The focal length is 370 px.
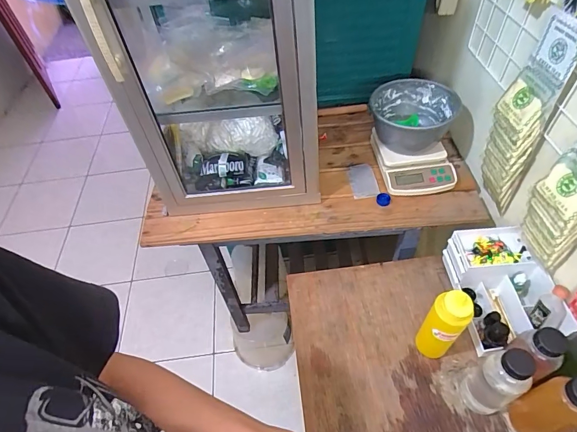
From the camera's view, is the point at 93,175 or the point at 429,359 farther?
the point at 93,175

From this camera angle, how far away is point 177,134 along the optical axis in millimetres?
825

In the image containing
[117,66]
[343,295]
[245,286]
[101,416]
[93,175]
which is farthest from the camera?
[93,175]

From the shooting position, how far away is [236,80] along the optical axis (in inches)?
28.81

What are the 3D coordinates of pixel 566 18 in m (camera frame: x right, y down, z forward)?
(0.411, -0.293, 0.541)

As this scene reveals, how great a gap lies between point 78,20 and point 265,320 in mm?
1065

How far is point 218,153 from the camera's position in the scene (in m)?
0.862

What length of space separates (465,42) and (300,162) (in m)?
0.482

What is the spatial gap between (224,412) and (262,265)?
841mm

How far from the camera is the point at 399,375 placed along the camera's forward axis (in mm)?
695

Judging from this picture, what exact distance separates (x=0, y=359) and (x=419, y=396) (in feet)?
2.125

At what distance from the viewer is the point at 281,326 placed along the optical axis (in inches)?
52.83

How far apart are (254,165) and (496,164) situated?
524 millimetres

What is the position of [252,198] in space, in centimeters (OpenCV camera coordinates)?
(-8.2, -4.0, 83.2)

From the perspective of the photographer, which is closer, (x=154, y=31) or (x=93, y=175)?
(x=154, y=31)

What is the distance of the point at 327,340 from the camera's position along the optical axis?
2.449ft

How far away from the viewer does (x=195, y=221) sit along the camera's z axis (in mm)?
869

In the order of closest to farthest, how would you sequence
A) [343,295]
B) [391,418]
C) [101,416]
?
[101,416] < [391,418] < [343,295]

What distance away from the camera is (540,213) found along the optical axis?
0.629 m

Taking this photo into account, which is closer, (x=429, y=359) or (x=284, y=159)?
(x=429, y=359)

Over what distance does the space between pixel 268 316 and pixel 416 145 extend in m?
0.812

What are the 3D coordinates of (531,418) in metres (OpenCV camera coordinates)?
(0.385, 0.322, 0.582)

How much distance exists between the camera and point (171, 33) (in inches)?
31.95
